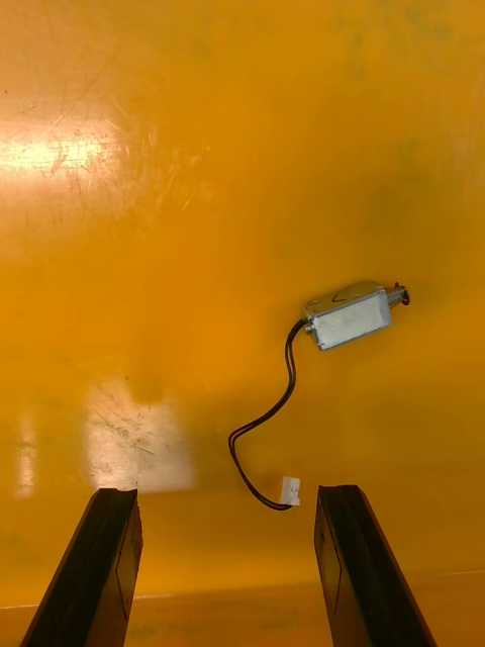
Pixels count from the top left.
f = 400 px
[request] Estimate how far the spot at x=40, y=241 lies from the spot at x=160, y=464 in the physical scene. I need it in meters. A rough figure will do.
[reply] 0.08 m
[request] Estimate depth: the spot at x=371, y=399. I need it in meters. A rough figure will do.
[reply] 0.12 m
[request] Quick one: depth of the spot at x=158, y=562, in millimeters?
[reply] 144 mm
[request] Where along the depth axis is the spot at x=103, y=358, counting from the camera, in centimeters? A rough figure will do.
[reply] 12 cm
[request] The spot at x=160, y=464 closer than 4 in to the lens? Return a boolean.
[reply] False
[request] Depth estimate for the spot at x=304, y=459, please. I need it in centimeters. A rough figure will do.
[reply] 13 cm
